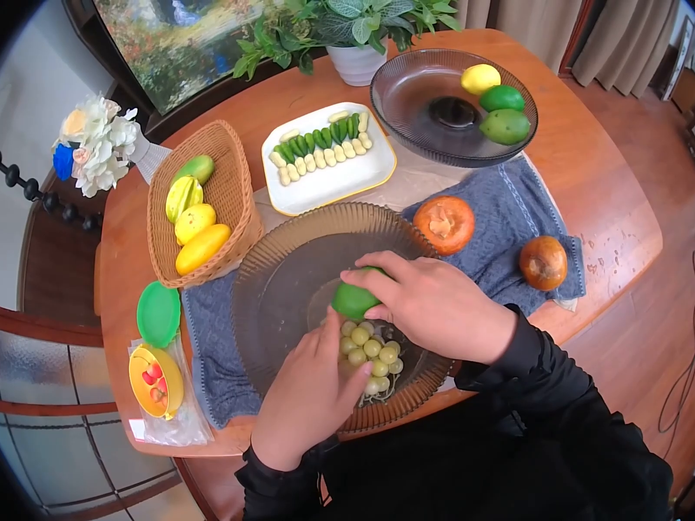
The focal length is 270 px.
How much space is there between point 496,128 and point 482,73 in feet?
0.398

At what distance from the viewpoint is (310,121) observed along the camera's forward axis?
0.432 meters

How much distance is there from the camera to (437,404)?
0.310 meters

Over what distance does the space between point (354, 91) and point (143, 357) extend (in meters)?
0.662

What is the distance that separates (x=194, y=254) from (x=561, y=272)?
0.509 m

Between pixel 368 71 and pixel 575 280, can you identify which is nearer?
pixel 575 280

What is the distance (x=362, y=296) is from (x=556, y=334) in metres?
0.305

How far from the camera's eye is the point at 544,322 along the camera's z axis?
308 millimetres

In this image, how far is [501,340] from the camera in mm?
203

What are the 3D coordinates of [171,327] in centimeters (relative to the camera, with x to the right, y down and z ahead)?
(-31.8, 12.0, 39.4)

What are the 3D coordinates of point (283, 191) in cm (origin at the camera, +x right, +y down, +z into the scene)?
(-10.2, -10.9, 40.7)

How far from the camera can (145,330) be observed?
39.5 cm

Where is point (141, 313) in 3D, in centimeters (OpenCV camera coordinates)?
(-40.5, 10.5, 40.4)

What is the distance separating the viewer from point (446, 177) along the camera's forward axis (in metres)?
0.386

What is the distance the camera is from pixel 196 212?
0.382 meters

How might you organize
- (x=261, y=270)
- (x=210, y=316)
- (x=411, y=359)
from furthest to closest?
(x=210, y=316)
(x=261, y=270)
(x=411, y=359)

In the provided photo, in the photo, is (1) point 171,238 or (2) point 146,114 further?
(2) point 146,114

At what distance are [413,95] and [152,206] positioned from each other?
0.494 meters

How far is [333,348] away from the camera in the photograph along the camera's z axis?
269mm

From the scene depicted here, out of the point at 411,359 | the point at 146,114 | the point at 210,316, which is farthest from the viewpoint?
the point at 146,114

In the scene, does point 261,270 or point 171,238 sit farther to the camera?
point 171,238

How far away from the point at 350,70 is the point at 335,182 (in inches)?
9.92

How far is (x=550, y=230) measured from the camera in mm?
330
